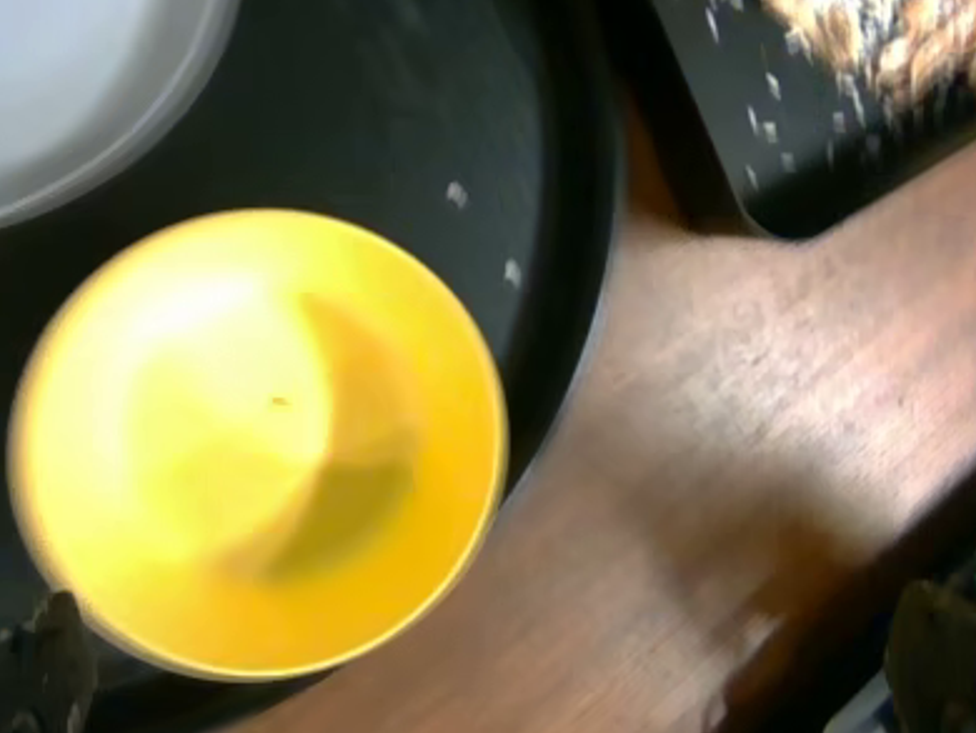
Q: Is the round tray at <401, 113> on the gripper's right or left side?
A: Going by the photo, left.
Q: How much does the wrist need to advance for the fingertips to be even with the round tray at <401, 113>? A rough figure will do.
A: 20 centimetres forward.
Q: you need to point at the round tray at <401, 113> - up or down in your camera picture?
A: Needs to go up.
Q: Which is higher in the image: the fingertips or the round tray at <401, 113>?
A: In the image, the round tray at <401, 113> appears higher than the fingertips.
